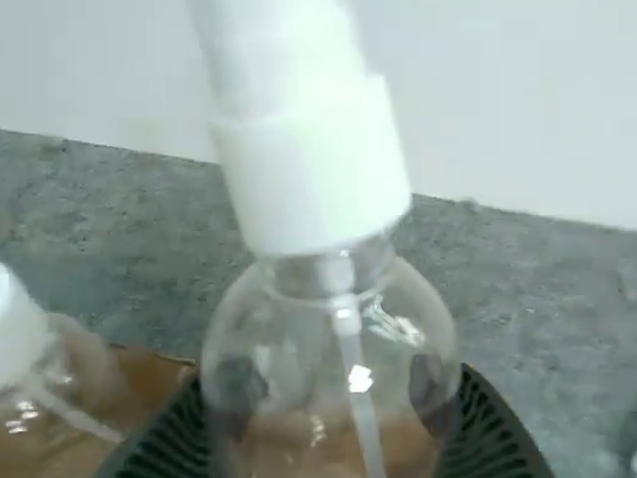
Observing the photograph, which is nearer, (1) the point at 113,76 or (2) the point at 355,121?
(2) the point at 355,121

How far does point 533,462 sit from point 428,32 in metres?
0.20

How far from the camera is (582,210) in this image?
0.28m

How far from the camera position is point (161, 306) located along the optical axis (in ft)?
0.84

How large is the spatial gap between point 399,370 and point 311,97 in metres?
0.05

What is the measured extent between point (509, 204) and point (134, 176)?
20.7cm

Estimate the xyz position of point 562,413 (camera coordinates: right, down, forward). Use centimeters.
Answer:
(9.8, 7.0, 21.5)

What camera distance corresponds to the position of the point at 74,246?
281mm

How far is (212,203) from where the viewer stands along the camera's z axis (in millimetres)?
301

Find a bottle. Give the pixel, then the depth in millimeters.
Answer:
[317, 328], 86 millimeters

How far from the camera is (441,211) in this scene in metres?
0.29

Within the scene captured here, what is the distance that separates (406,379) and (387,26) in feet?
0.64

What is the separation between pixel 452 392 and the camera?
100mm

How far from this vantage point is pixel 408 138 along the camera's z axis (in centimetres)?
28.1

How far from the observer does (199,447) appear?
0.300ft

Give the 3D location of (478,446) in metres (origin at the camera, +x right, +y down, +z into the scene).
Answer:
(0.027, 0.035, 0.091)

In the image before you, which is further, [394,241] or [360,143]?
[394,241]

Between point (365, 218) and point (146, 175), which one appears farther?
point (146, 175)
